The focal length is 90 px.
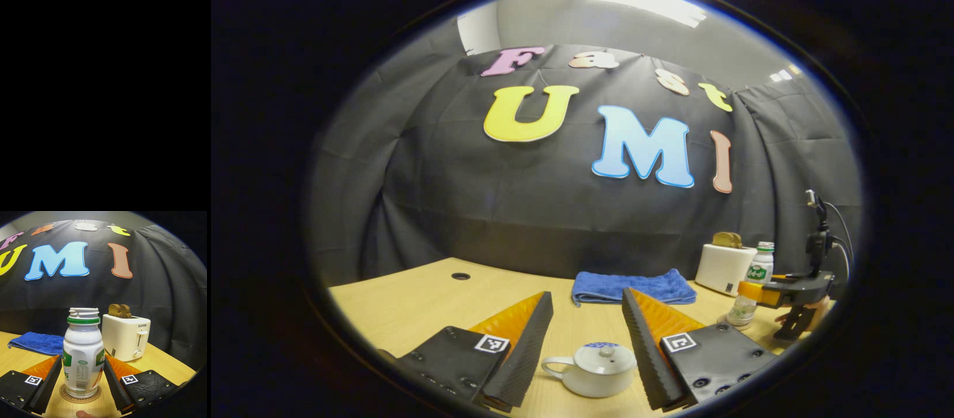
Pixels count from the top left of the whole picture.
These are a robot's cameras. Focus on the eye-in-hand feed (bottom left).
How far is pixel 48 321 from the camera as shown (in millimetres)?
401

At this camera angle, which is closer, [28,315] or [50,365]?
[50,365]

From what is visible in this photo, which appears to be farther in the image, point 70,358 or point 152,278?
point 152,278

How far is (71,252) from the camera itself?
0.363 metres

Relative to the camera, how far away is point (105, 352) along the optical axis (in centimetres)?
34.8

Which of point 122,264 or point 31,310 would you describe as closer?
point 31,310

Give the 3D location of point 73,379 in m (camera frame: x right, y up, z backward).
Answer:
(-0.033, -0.100, -0.089)

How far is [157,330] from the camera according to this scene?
1.777ft

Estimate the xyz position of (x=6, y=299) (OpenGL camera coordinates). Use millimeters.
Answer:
(-566, 117, -303)

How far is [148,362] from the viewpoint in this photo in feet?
0.835

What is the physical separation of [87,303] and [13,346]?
1.398 feet

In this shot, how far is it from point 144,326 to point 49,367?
26.0cm

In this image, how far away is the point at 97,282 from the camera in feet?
1.394

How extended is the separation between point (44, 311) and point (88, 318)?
15.92 inches

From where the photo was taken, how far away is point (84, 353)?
8.6cm

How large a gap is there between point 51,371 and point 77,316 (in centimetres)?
8.3

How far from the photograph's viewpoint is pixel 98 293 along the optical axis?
435mm
